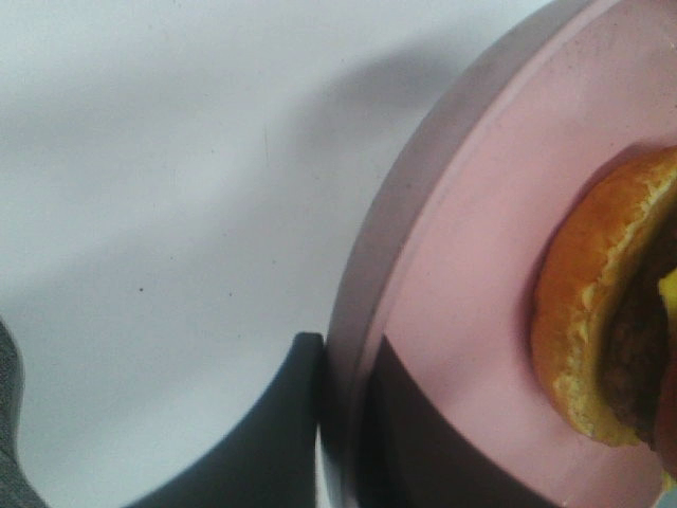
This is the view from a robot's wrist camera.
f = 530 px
(1) please estimate depth for pixel (213, 128)
Answer in millimeters.
Solution: 200 mm
(2) please estimate depth for pixel (632, 31)
Answer in millimeters.
Solution: 123 mm
(3) please estimate depth for pixel (324, 273)
Answer in millimeters.
Solution: 250 mm
